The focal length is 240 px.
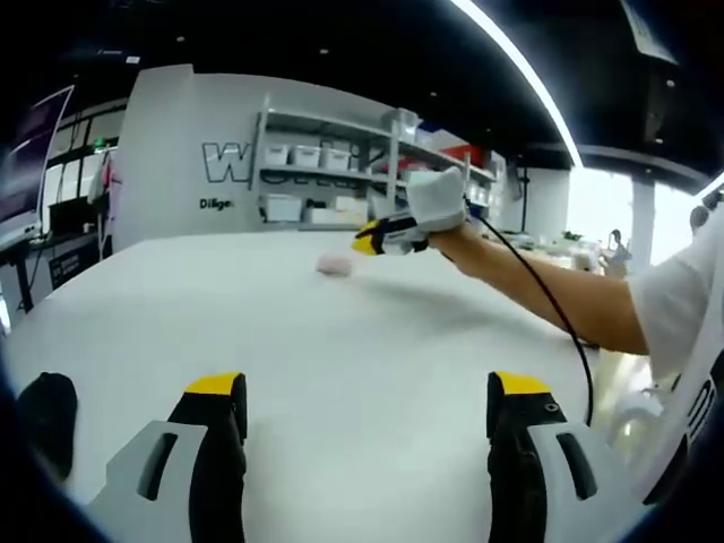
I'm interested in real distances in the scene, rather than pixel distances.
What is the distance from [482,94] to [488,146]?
5.984ft

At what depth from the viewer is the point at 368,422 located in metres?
0.131

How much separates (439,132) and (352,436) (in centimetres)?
473.7

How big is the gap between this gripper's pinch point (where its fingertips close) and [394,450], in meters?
0.057

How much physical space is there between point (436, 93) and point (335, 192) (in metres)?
2.259

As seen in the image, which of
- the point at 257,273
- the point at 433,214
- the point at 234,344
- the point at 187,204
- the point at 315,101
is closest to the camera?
the point at 234,344

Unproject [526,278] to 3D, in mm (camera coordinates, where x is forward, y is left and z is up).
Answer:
(257, -205, -9)

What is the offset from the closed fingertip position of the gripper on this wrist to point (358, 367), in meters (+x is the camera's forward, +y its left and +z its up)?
(0.065, 0.004, -0.029)

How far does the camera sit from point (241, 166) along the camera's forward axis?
232.5 centimetres

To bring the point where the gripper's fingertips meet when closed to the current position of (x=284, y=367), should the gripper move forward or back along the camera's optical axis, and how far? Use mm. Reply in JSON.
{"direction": "forward", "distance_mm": 53}

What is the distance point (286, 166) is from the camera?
214.9 cm

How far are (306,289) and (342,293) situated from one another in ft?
0.188

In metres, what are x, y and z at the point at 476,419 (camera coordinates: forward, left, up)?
(0.130, -0.077, -0.102)

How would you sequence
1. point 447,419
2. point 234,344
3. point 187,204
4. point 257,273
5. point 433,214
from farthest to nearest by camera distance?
point 187,204, point 257,273, point 433,214, point 234,344, point 447,419

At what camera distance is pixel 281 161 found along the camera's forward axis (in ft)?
7.127

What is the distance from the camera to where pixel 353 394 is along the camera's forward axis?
6.17 inches

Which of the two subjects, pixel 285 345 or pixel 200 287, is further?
pixel 200 287

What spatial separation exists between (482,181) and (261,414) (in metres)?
4.977

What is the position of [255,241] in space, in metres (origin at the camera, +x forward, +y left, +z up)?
(0.794, 0.396, 0.109)

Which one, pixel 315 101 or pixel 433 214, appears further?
pixel 315 101

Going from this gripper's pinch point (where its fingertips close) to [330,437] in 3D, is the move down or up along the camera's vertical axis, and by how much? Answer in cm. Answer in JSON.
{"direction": "down", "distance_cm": 4.7}

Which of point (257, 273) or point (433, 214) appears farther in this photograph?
point (257, 273)

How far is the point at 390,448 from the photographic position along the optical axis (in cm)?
11.0

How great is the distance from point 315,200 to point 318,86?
167.6 cm

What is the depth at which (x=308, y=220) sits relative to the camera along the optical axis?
8.654 ft

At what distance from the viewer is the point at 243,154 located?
2.300 metres

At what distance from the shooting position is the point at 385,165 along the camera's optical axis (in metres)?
3.378
